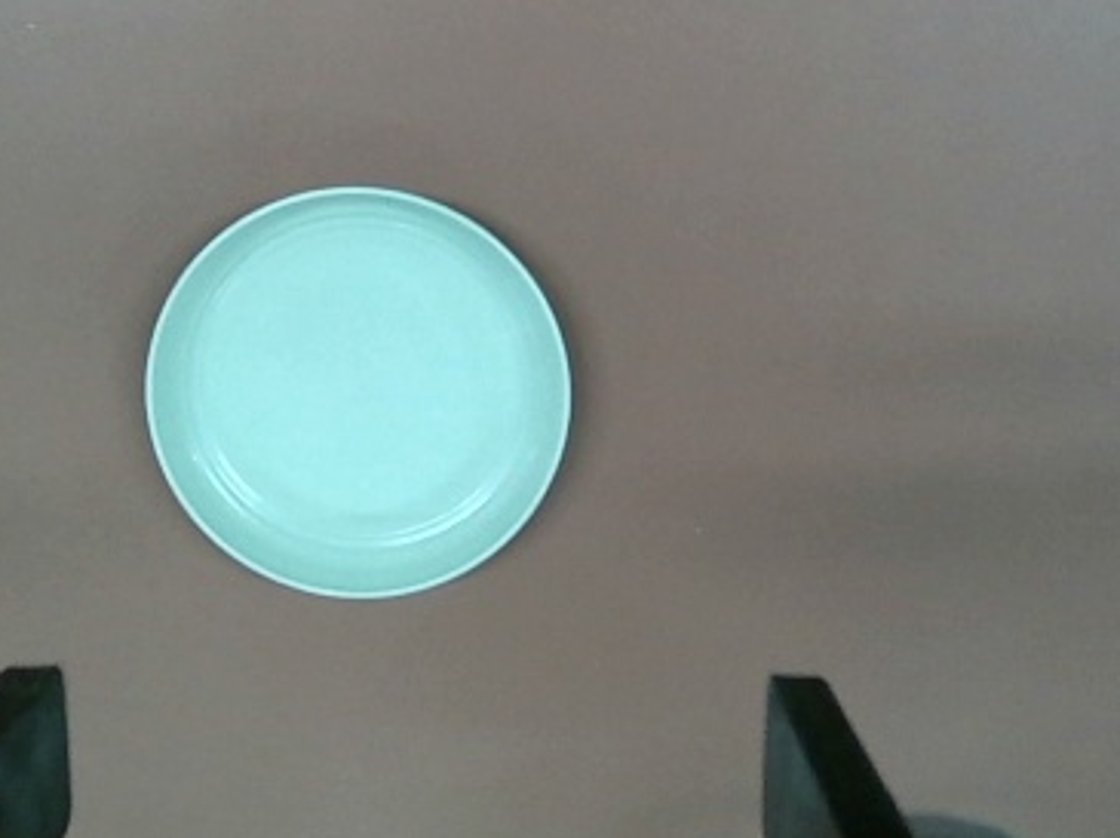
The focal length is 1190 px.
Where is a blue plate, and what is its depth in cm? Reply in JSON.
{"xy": [357, 385], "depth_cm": 57.5}
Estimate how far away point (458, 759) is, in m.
0.612
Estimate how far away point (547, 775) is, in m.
0.613
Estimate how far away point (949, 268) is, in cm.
57.0
